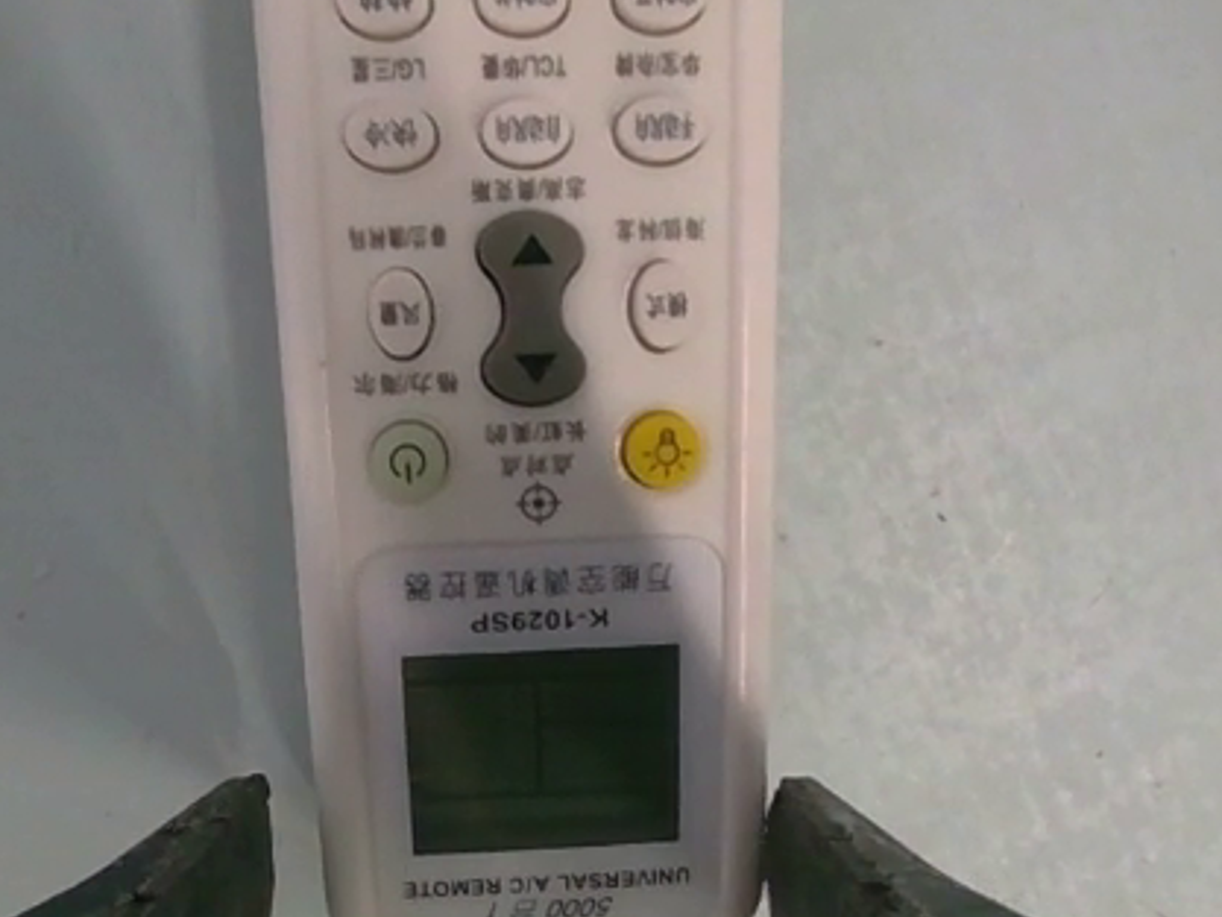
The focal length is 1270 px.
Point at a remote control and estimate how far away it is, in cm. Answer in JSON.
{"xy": [520, 382], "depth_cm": 12.1}
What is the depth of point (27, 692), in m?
0.15
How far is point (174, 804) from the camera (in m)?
0.16
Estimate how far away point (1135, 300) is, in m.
0.15
